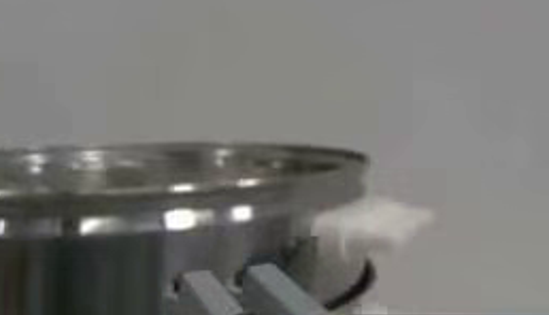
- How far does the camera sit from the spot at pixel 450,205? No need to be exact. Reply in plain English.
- About 64 centimeters.
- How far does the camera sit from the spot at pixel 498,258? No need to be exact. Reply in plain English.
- About 62 centimeters.
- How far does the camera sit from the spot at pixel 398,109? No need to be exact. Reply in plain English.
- About 66 centimeters.
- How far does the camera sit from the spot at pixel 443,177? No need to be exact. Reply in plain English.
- About 64 centimeters.
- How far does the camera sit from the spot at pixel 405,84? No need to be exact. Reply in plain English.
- About 65 centimeters.
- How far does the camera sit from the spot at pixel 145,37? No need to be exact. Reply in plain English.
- About 78 centimeters.
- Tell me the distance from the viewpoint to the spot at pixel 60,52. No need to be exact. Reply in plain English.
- The spot at pixel 60,52 sits about 84 centimeters away.
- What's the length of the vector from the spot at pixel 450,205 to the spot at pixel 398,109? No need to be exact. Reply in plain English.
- approx 10 centimeters
